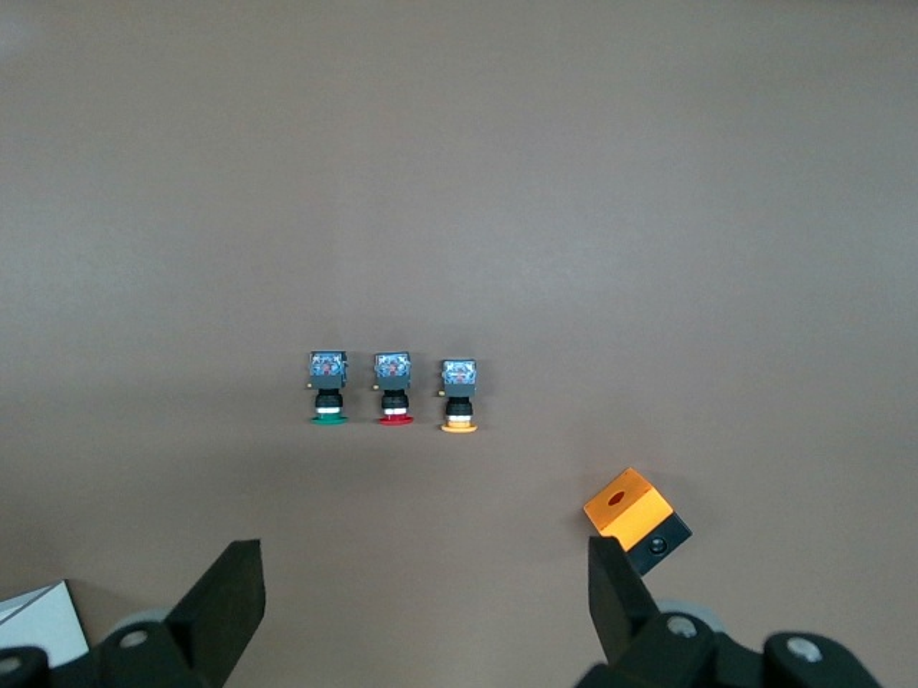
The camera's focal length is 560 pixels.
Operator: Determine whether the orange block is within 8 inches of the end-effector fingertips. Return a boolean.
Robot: False
